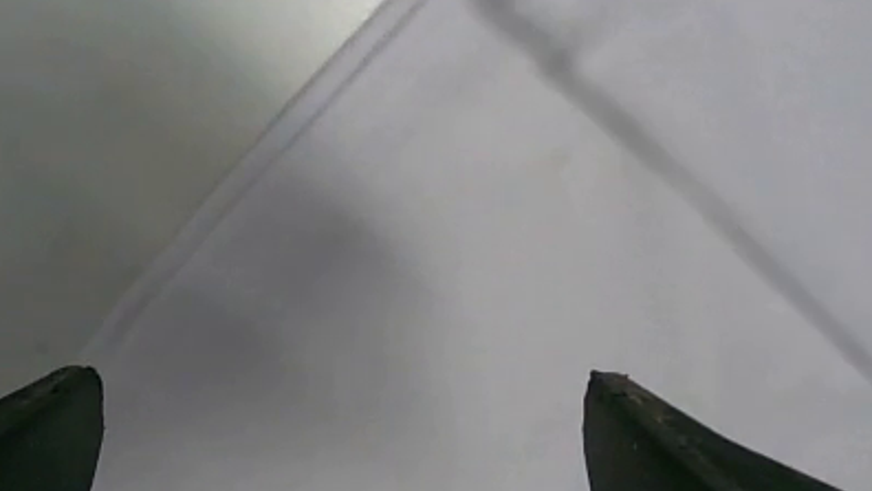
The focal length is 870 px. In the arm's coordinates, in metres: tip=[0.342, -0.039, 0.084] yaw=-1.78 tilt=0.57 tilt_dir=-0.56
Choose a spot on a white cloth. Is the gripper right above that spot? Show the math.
White cloth: at (606, 329)
Where the gripper would land: (287, 258)
Offset right in the picture: about 0.087 m
Offset up in the picture: about -0.026 m
Picture right, in the arm's axes = (cos(yaw), sin(yaw)) = (cos(-1.78), sin(-1.78)) = (-0.208, -0.978)
Picture up, in the arm's axes = (-sin(yaw), cos(yaw)) = (0.978, -0.208)
Move = offset right * picture right + offset up * picture up = 0.087 * (-0.208, -0.978) + (-0.026) * (0.978, -0.208) = (-0.044, -0.080) m
Target = tip + move = (0.342, -0.039) + (-0.044, -0.080) = (0.298, -0.119) m
Length of the move = sqrt((-0.044)^2 + (-0.080)^2) = 0.091 m
Lined up (within 0.02 m)? 0.091 >= 0.02, so no
